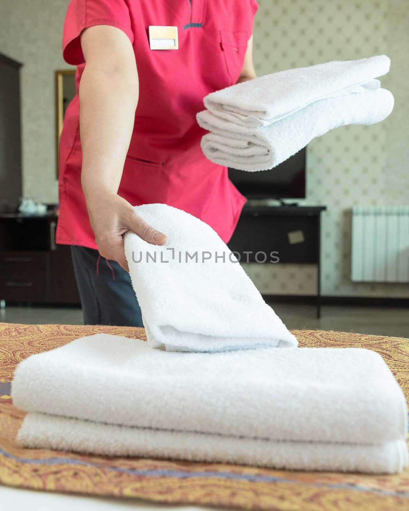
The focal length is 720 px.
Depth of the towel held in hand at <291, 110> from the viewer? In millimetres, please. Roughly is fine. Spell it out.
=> One thousand one hundred twenty-nine millimetres
